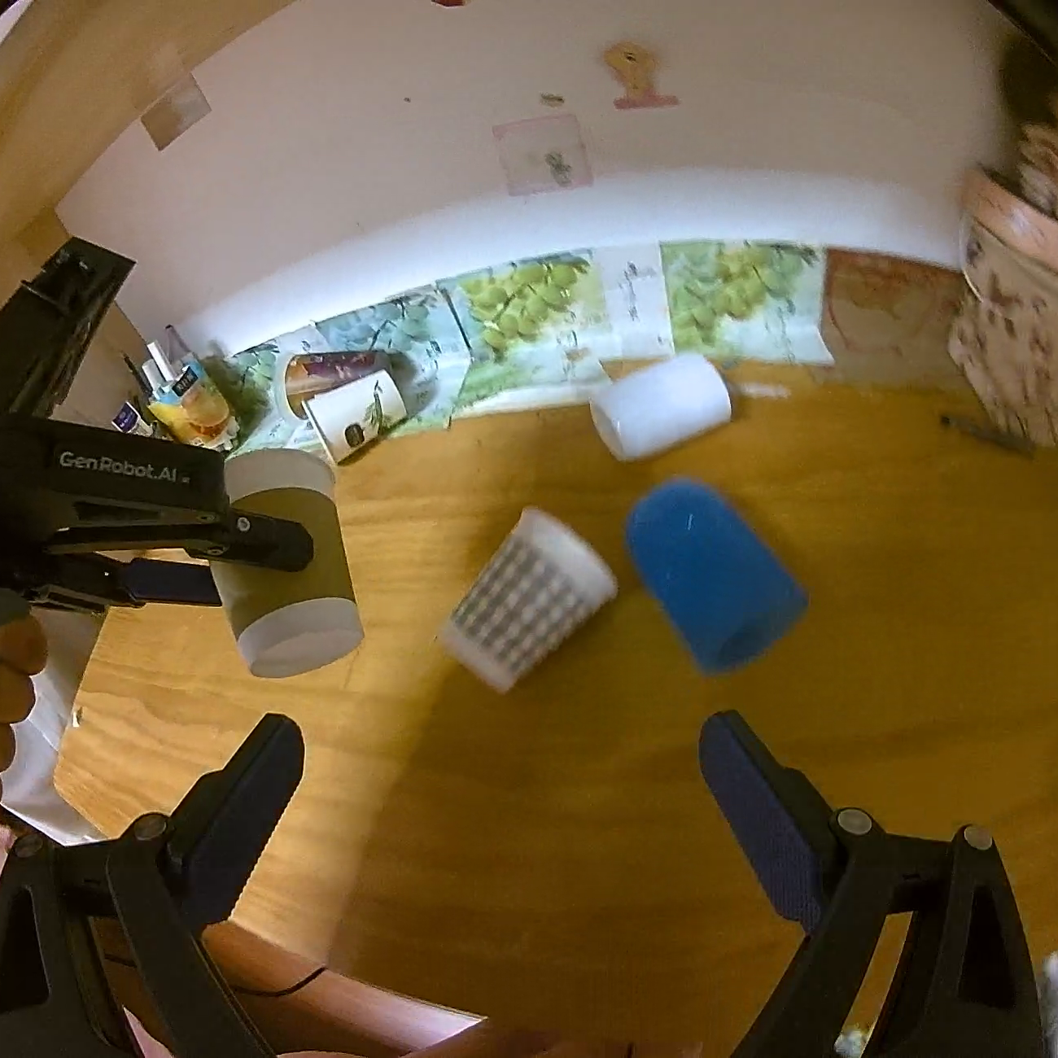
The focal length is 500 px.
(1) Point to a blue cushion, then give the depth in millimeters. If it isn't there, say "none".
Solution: none
(2) At which pixel can you see the blue cup, and how far away, in millimeters? If it isn't there, say "none".
Solution: (x=712, y=570), 240 millimetres
